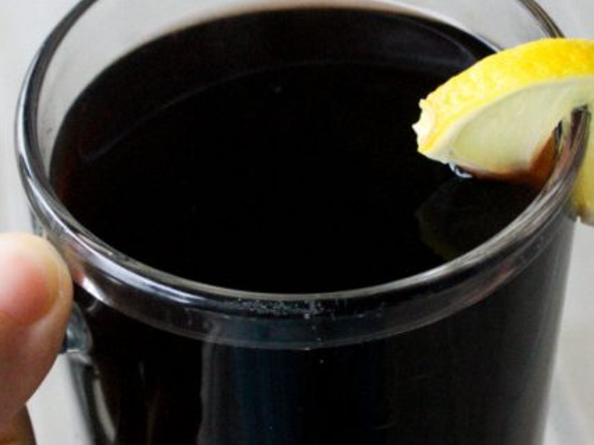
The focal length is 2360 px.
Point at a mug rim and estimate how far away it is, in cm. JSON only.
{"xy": [286, 299], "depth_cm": 30.9}
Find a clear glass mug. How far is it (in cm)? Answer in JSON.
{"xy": [299, 382], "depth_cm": 32.2}
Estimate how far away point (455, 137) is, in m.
0.323
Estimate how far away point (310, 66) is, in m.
0.366
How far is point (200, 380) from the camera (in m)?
0.330
